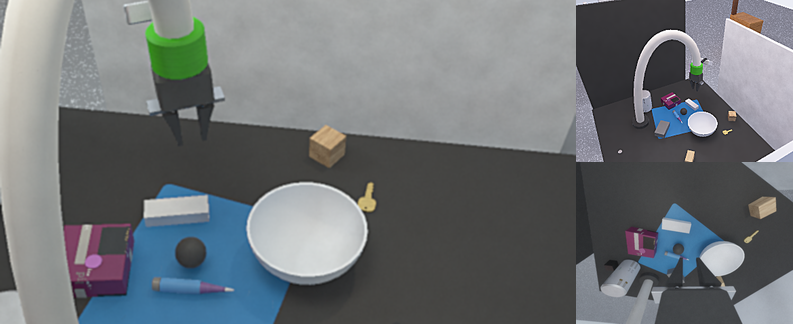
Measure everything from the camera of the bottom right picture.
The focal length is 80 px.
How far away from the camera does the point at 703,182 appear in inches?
8.01

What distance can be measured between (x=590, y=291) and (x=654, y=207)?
9.243ft

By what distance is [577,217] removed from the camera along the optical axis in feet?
1.358

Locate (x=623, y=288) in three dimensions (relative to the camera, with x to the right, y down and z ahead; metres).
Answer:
(-0.189, 0.141, 0.251)

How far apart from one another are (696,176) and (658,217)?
145 mm

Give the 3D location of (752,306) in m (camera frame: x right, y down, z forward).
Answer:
(0.404, 0.378, 0.486)

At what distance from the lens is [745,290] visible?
479mm

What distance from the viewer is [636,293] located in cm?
47.0

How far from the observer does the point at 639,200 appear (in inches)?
8.68

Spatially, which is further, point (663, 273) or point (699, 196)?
point (663, 273)

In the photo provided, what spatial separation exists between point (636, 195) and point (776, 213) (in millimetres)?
409

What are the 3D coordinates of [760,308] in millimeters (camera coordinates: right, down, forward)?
(420, 362, 448)

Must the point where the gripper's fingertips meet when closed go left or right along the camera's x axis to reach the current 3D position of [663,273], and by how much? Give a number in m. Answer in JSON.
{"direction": "left", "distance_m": 0.110}

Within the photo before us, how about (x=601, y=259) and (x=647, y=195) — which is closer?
(x=647, y=195)

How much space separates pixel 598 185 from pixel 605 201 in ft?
0.121

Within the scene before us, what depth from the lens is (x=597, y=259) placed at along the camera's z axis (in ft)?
1.069

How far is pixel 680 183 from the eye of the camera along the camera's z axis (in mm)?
203

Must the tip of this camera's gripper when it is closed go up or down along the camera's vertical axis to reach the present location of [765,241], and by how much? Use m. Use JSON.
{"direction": "up", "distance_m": 0.034}

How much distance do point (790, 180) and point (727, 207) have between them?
0.577 meters

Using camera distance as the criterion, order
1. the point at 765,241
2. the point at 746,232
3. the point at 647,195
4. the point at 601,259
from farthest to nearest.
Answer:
the point at 601,259 → the point at 765,241 → the point at 746,232 → the point at 647,195

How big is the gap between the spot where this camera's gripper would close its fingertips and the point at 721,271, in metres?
0.235

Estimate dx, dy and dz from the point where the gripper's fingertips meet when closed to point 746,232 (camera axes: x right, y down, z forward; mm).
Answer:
(205, -64, 135)

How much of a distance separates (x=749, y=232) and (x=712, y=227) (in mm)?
133

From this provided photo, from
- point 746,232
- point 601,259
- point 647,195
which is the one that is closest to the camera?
point 647,195

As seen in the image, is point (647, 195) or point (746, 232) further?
point (746, 232)

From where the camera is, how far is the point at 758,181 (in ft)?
0.672

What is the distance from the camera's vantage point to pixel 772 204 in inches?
7.84
